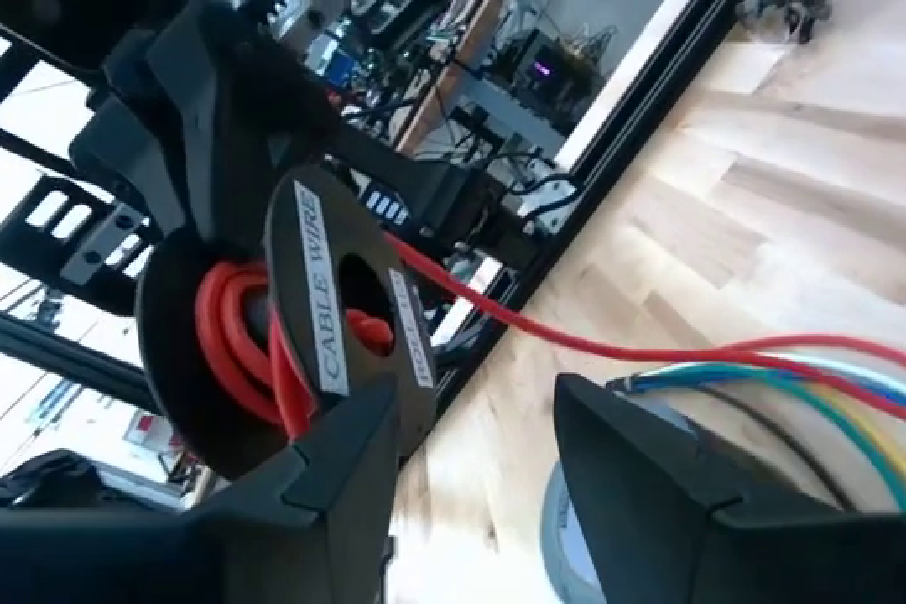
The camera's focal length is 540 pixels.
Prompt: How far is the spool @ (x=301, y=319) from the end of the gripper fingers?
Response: 3.8 centimeters

